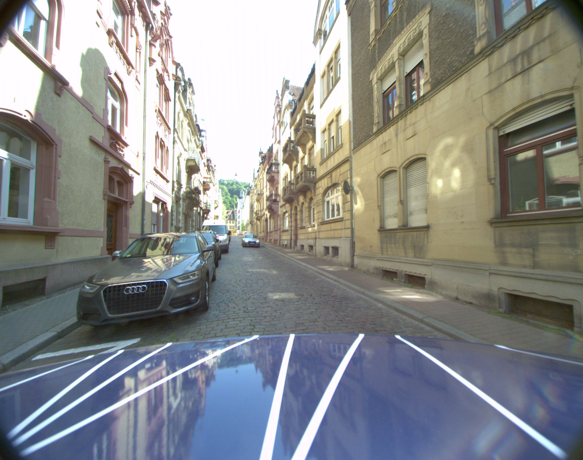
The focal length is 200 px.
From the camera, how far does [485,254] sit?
404cm

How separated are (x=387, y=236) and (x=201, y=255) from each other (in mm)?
5560

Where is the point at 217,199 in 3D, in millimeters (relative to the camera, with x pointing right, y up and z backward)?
(-19719, 8720, -53979)

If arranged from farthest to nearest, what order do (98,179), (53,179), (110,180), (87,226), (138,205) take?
(138,205) → (110,180) → (98,179) → (87,226) → (53,179)

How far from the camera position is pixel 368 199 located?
7.59 metres

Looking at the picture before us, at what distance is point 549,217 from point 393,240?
3.21m

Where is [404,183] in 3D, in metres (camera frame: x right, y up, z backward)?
(3.30, 1.44, -6.04)

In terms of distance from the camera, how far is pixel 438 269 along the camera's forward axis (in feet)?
16.3

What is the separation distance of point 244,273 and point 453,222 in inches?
275

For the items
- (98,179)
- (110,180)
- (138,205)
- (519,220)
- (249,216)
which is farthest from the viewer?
(249,216)

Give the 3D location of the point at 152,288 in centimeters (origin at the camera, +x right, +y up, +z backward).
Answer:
(-208, -83, -304)

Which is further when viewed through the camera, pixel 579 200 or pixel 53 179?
pixel 53 179

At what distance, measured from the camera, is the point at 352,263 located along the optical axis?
8662 millimetres

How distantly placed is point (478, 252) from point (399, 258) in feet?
7.00

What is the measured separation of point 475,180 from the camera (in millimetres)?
4206

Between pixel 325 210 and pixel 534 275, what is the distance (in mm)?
8743

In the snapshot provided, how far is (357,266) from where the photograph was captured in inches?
320

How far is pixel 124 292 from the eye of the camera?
2883 millimetres

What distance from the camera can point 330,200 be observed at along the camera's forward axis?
11.1 m

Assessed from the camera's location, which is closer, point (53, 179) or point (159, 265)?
point (159, 265)

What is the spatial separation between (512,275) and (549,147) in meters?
2.21

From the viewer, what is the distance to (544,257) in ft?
10.7

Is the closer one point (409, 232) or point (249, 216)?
point (409, 232)
